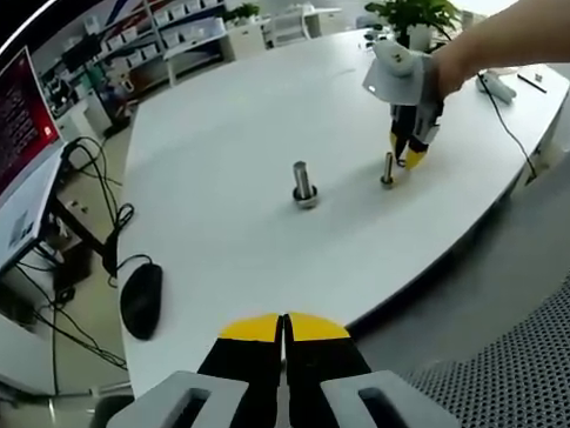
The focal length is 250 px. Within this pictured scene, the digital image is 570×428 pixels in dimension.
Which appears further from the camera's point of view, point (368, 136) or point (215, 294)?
point (368, 136)

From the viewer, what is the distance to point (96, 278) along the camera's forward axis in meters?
1.36

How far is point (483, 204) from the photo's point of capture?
283mm

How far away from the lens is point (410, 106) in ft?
0.96

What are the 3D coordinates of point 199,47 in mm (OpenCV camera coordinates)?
(-1760, -3411, 4050)

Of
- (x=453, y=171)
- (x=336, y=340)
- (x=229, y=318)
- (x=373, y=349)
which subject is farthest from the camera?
(x=453, y=171)

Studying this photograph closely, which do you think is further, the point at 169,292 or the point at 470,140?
the point at 470,140

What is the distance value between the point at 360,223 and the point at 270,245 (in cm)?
12.0

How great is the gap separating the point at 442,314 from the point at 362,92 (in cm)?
53.7

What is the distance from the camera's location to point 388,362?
0.673 ft

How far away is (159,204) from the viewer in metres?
0.43

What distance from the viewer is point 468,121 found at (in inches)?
16.09

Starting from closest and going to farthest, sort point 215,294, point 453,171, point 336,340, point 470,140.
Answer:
1. point 336,340
2. point 215,294
3. point 453,171
4. point 470,140

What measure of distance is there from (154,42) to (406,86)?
5510mm

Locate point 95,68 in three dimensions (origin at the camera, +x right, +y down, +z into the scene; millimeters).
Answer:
(-2890, -2181, 2456)

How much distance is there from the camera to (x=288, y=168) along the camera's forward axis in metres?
0.41

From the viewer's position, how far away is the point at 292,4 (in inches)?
146.34

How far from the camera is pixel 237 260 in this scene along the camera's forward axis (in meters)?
0.32

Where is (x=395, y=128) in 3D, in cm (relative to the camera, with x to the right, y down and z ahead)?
(16.9, -12.8, 33.6)

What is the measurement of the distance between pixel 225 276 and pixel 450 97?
2.168 feet

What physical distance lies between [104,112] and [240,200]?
397.9 cm

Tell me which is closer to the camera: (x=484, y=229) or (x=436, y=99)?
(x=436, y=99)

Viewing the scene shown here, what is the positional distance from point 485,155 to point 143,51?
18.459 feet
